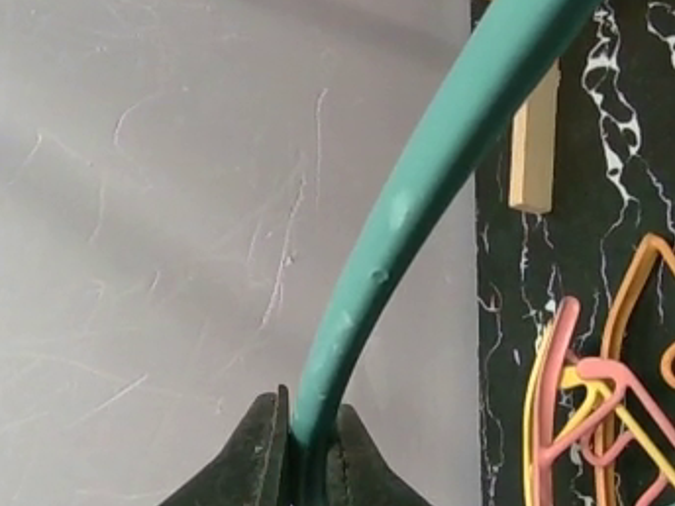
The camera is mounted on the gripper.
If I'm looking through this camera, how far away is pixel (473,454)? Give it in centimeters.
approximately 48.7 cm

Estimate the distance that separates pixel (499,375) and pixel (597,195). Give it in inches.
approximately 4.9 in

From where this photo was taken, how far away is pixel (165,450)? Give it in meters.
approximately 0.415 m

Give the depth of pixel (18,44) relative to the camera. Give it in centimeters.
approximately 41.9 cm

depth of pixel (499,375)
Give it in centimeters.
approximately 47.7 cm

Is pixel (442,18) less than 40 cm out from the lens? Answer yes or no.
no

